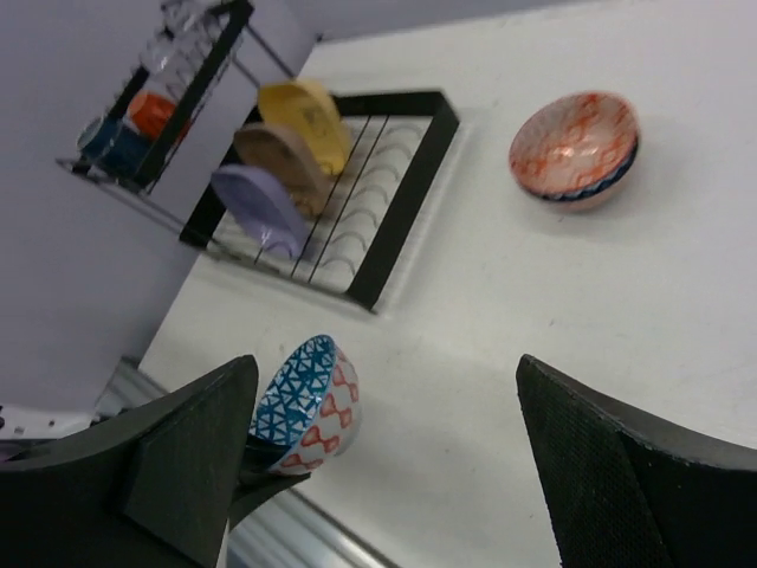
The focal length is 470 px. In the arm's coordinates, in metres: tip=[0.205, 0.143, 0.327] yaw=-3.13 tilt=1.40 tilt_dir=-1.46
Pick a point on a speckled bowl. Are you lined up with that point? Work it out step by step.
Speckled bowl: pixel (571, 154)
Going straight down, the gripper lands at: (582, 466)
Offset right in the image ≈ 0.052 m (measured parallel to the ground, though from here the point appears left of the landing spot)
Offset up in the image ≈ 0.299 m
Image right, in the arm's axes = (cos(yaw), sin(yaw)) = (cos(-3.13), sin(-3.13)) = (-1.000, -0.012)
Image up, in the arm's axes = (-sin(yaw), cos(yaw)) = (0.012, -1.000)
Move = offset right × image right + offset up × image up = 0.052 × (-1.000, -0.012) + 0.299 × (0.012, -1.000) = (-0.048, -0.300) m
Target = tip + move = (0.205, 0.143) + (-0.048, -0.300) = (0.157, -0.157) m
Length of the move = √((-0.048)² + (-0.300)²) = 0.304 m
Lined up (within 0.02 m)? 0.304 ≥ 0.02, so no
